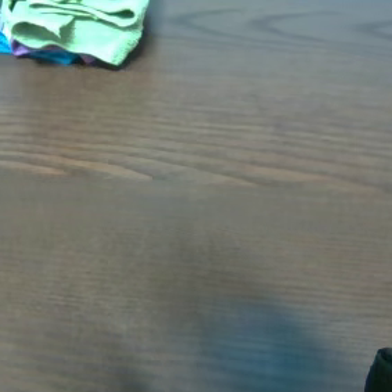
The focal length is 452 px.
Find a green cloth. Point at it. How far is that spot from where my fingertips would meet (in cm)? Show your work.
Where the fingertips would meet: pixel (151, 370), depth ≈ 9.5 cm
Green cloth: pixel (78, 11), depth ≈ 38.1 cm
Forward = object depth - fingertip depth = 38.1 - 9.5 = 28.6 cm
Right of the fingertips ≈ -6.5 cm
Down from the fingertips ≈ -20.3 cm
Distance = √(forward² + right² + down²) = √(28.6² + (-6.5)² + (-20.3)²) = 35.7 cm
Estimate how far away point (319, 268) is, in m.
0.267
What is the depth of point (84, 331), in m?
0.241
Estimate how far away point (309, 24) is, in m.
0.483
